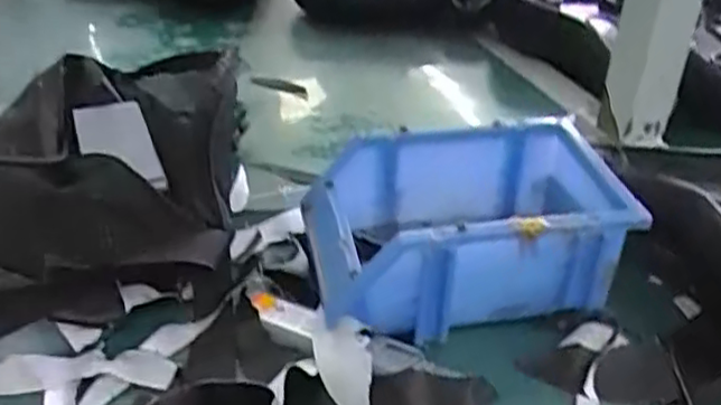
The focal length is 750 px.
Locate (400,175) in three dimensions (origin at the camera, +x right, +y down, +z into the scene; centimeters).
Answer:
(2.7, -1.8, 50.4)

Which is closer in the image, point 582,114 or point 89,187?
point 89,187

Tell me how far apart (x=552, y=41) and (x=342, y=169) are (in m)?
0.560

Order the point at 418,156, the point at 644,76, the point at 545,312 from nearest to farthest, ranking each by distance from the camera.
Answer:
the point at 545,312
the point at 418,156
the point at 644,76

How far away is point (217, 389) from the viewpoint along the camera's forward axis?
37.4 centimetres

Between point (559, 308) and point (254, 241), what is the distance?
204mm

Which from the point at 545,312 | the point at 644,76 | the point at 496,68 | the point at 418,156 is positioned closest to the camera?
the point at 545,312

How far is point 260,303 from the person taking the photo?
43.7 cm

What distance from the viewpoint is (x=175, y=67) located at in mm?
676

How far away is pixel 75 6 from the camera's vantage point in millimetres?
984

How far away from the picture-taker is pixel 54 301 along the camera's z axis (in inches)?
16.46

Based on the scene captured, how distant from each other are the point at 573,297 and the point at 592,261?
1.00 inches

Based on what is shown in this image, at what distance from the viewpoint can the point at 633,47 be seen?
23.44 inches

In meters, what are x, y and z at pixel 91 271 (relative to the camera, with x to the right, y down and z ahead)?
(-0.153, 0.039, 0.428)

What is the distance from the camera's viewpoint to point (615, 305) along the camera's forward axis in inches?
20.13

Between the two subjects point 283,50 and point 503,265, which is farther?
point 283,50

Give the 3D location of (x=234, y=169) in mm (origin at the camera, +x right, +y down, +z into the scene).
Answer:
(-97, -25, 578)

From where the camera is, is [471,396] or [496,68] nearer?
[471,396]

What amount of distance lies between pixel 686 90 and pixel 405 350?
1.245 ft

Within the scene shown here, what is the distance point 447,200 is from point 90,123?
276mm

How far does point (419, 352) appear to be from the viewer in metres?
0.417

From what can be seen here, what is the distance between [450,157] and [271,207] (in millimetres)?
137

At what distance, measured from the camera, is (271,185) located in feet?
1.931
